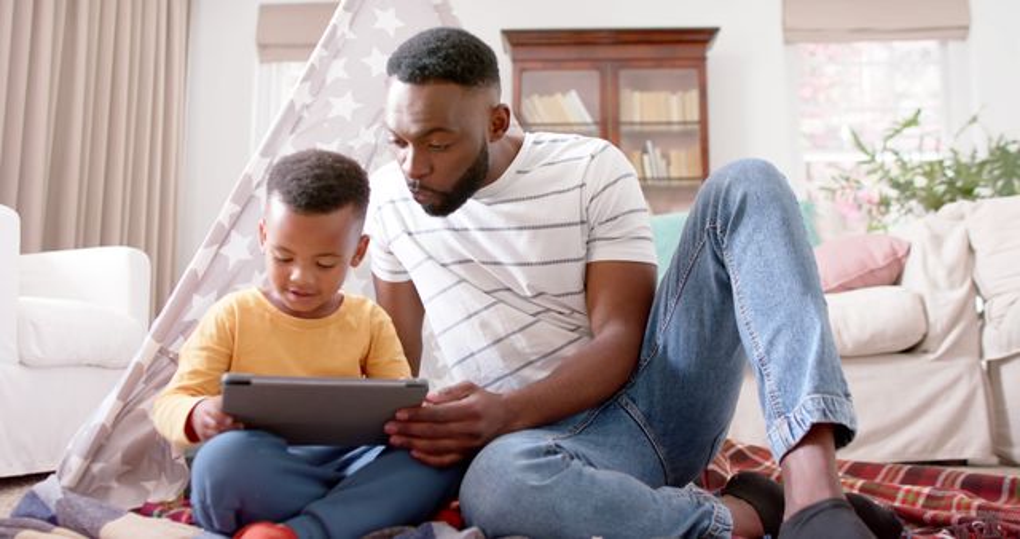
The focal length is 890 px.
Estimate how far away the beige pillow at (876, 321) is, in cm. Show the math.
Opposite edges: (829, 321), (927, 321)
Actual span ≈ 24.4 cm
Apparent span = 927 - 829 = 98 px
Distance from the camera = focal length * actual span / apparent span = 890 * 24.4 / 98 = 221.6 cm
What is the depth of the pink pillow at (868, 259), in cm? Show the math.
Opposite edges: (816, 262), (909, 250)
Actual span ≈ 25.8 cm
Apparent span = sqrt((909 - 816)^2 + (262 - 250)^2) = 94 px
Distance from the camera = focal length * actual span / apparent span = 890 * 25.8 / 94 = 244.3 cm
